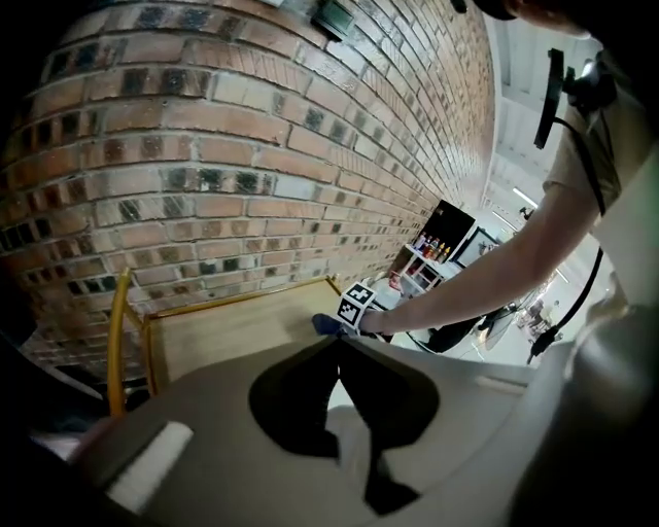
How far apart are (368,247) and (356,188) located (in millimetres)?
413

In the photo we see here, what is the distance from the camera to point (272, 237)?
444 millimetres

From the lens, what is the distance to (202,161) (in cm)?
21.5

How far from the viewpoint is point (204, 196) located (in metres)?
0.26

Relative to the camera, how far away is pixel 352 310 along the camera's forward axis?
0.34 meters

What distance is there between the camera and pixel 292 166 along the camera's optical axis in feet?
1.10

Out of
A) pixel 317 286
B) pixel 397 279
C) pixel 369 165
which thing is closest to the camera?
pixel 369 165

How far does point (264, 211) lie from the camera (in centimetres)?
37.3

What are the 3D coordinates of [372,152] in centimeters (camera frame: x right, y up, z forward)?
(13.3, 35.8, 43.7)

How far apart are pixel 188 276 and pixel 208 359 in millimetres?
227

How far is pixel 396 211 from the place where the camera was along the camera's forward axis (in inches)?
31.21

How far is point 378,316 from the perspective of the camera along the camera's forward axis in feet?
1.08

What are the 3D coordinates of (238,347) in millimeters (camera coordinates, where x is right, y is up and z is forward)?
(-235, -216, 330)

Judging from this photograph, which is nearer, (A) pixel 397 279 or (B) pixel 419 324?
(B) pixel 419 324

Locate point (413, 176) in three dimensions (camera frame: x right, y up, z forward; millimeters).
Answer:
(405, 426, 660)

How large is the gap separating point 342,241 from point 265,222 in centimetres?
35.8

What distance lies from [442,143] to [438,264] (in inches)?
35.02

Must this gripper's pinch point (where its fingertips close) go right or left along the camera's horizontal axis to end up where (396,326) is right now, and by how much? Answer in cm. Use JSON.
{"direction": "right", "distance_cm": 12.9}

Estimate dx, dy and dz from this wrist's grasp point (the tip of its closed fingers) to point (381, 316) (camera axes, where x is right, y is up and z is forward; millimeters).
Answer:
(103, -67, 216)

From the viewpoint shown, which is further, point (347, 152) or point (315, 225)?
point (315, 225)

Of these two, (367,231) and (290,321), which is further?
(367,231)

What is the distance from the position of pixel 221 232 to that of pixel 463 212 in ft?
4.94

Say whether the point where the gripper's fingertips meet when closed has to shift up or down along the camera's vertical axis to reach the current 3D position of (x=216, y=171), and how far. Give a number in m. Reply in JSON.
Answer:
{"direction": "up", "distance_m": 0.237}

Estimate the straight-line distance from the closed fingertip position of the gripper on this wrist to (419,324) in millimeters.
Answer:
232

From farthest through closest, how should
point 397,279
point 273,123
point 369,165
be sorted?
point 397,279 > point 369,165 > point 273,123

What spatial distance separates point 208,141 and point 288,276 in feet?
1.66

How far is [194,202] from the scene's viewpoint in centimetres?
25.2
